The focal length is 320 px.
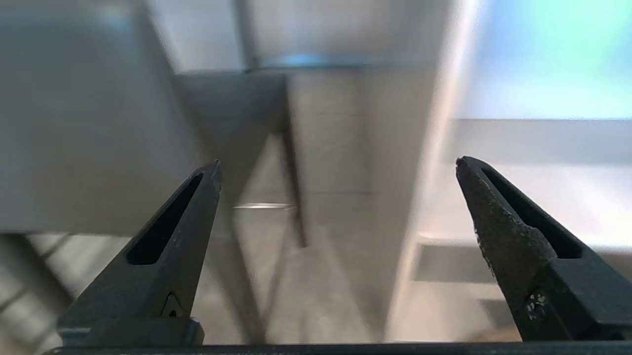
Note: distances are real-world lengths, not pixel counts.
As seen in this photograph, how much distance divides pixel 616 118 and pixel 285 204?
906 mm

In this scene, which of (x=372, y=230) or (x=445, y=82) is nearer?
(x=445, y=82)

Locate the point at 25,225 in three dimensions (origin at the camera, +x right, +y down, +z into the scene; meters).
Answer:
(-0.347, 0.056, 0.373)

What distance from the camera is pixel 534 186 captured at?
51.1 cm

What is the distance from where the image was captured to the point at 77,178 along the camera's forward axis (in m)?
0.314

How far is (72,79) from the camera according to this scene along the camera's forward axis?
9.55 inches

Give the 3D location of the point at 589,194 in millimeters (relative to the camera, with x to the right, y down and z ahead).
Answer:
(425, 25, 491)

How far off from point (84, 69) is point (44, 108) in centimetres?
6.2

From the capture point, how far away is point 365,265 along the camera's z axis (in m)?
0.934

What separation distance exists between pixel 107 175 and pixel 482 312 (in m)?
0.750

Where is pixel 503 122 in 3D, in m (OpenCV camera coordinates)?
(0.386, -0.117, 0.657)

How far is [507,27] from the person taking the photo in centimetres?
56.3

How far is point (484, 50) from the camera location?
1.944 feet

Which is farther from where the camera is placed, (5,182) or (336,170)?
(336,170)

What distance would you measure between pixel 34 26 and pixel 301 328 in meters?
0.776

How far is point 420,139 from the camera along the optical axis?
1.164 ft

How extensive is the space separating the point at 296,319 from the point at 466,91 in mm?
675

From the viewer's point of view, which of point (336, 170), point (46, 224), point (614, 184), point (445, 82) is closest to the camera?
point (445, 82)

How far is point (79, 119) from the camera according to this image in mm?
267

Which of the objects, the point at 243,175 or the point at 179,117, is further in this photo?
the point at 243,175

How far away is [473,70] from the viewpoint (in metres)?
0.616

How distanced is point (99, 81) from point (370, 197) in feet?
3.188

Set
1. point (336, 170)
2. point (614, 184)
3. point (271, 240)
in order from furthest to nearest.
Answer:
point (336, 170)
point (271, 240)
point (614, 184)
